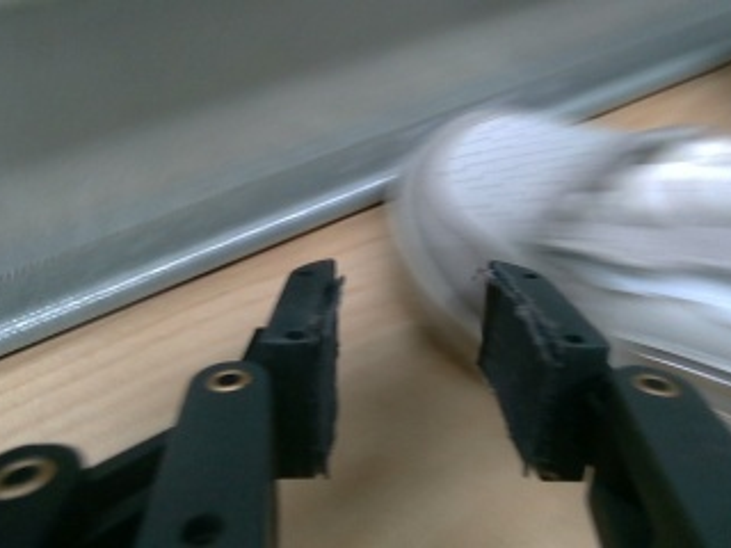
* **pixel (476, 441) camera depth (cm):** 12.5
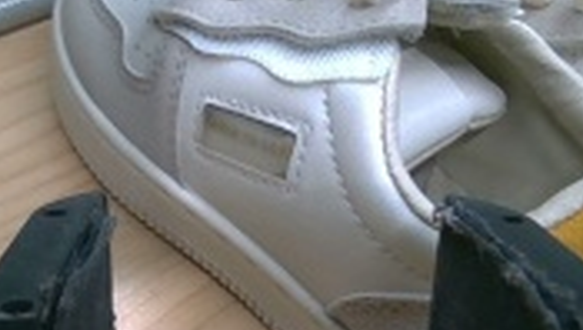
* **pixel (581, 58) camera depth (cm):** 16.4
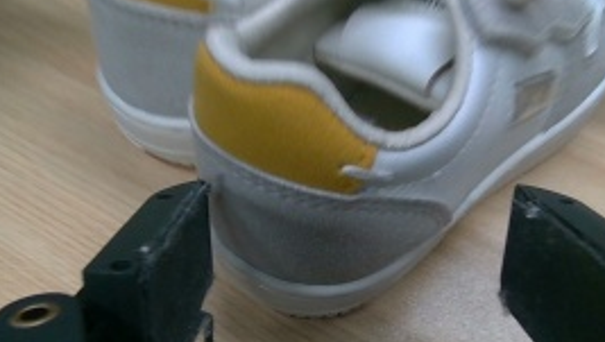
* **pixel (109, 166) camera depth (cm):** 16.0
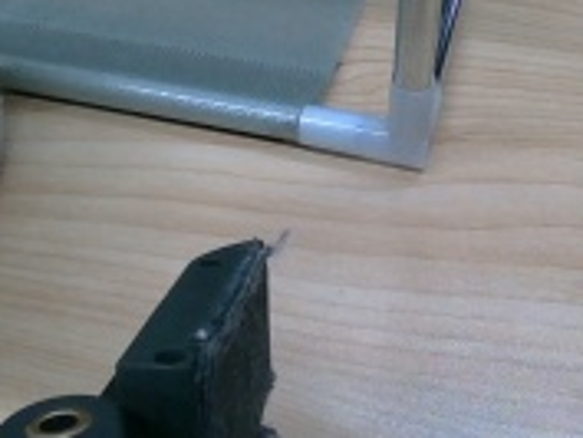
* **pixel (156, 433) camera depth (cm):** 7.4
